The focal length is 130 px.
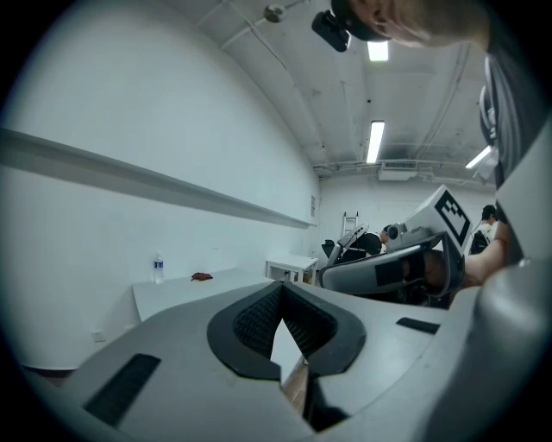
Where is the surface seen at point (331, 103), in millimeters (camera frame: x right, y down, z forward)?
(794, -1687, 1420)

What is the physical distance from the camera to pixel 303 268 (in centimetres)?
142.9

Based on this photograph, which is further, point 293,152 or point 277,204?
point 293,152

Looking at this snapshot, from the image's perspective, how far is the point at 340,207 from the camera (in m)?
3.325

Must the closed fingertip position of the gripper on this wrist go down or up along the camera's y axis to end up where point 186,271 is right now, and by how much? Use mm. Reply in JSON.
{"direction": "down", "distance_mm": 330}

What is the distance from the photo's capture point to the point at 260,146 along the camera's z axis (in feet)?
4.155

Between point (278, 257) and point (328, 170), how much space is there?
8.488 ft

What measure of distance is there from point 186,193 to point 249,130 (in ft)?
2.753

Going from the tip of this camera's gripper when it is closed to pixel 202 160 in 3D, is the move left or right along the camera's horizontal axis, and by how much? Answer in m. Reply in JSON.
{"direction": "left", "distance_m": 0.497}

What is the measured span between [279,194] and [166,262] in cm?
136.3

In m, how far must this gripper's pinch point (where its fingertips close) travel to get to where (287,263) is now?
1.518

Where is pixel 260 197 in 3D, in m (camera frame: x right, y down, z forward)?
(-0.161, -0.233, 1.322)

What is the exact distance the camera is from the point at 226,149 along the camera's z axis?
35.76 inches

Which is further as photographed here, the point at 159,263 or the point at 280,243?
the point at 280,243

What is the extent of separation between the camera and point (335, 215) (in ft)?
11.035

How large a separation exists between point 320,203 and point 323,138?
182.4 cm

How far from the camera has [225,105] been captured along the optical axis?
2.719 ft

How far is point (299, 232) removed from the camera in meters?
2.585

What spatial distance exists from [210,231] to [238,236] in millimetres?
316

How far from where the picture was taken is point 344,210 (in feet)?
10.710

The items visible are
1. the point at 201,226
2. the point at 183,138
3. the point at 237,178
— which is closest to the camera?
the point at 183,138

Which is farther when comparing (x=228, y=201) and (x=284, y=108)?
(x=284, y=108)

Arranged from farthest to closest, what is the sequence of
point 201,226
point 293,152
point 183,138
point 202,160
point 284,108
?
point 293,152, point 284,108, point 201,226, point 202,160, point 183,138

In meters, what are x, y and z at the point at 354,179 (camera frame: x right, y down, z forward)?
(2.164, -1.127, 3.198)

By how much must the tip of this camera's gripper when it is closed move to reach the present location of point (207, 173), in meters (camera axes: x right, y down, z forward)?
(-0.475, -0.370, 0.683)

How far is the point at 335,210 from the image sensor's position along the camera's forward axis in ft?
11.106

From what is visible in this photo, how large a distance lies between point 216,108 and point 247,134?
14.79 inches
